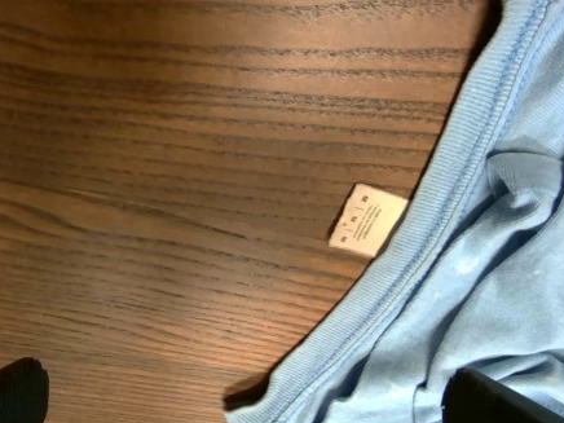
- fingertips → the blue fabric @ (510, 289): 0.123 metres.
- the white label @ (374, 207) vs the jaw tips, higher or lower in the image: Higher.
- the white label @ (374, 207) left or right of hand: Right.
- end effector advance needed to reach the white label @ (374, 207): 0.077 metres.
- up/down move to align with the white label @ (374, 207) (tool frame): 0.011 metres up.
